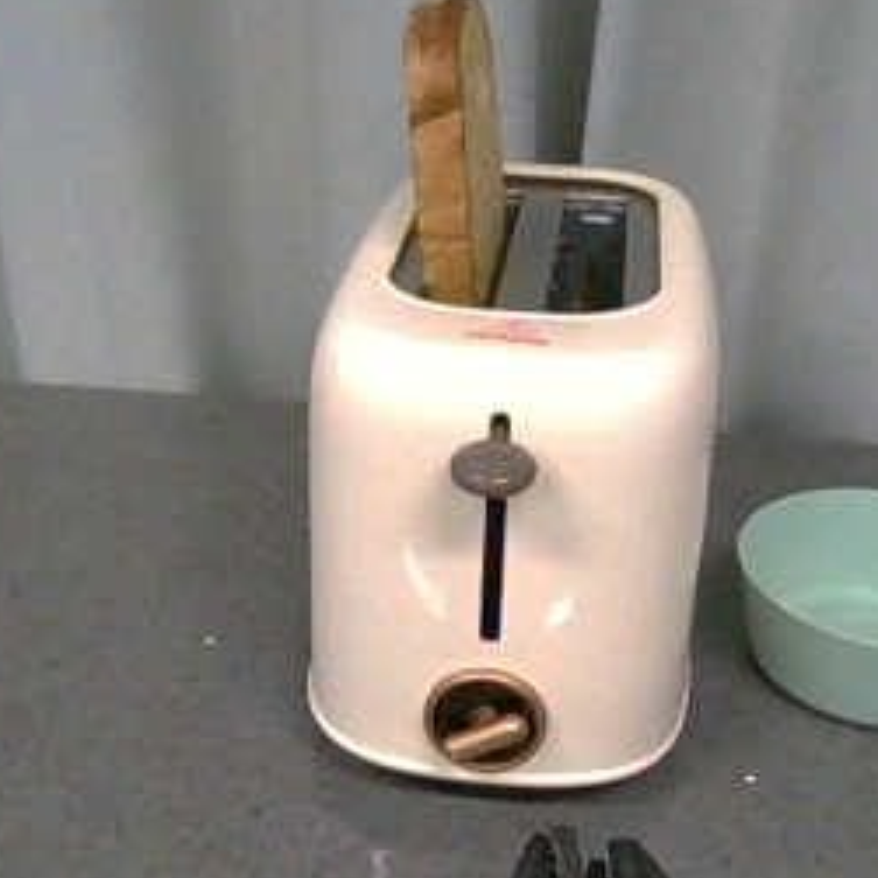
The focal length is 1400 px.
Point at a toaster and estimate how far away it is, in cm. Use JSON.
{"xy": [508, 449], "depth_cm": 38.6}
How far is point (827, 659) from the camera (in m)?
0.51
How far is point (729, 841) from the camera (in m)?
0.47
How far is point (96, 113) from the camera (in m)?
0.68
